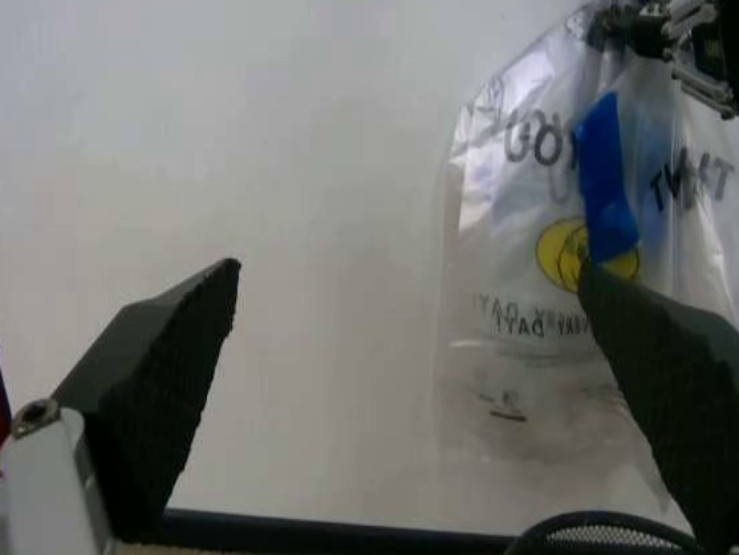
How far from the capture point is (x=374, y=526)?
0.609 m

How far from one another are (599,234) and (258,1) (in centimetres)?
40.5

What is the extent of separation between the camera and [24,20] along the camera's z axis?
19.04 inches

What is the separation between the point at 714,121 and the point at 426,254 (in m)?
0.291

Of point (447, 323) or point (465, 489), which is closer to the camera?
point (447, 323)

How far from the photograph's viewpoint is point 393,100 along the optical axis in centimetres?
47.1

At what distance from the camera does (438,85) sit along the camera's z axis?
1.523 feet

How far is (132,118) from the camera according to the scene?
0.500 m

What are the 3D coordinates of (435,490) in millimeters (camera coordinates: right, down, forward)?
(91, 218, 586)

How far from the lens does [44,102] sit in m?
0.505

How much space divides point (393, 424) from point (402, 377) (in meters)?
0.053

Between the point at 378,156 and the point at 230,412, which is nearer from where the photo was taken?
the point at 378,156

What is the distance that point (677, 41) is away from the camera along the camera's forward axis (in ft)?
1.154

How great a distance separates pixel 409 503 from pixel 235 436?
250 millimetres

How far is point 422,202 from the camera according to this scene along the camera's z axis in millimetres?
495

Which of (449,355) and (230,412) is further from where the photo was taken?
(230,412)

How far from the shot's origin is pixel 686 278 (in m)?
0.386

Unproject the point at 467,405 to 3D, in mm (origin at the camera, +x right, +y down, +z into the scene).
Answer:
(105, 102, 457)

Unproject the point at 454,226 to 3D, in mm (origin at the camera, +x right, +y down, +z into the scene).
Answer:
(90, -40, 451)

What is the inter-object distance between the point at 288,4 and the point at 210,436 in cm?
43.0

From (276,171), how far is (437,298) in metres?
0.221
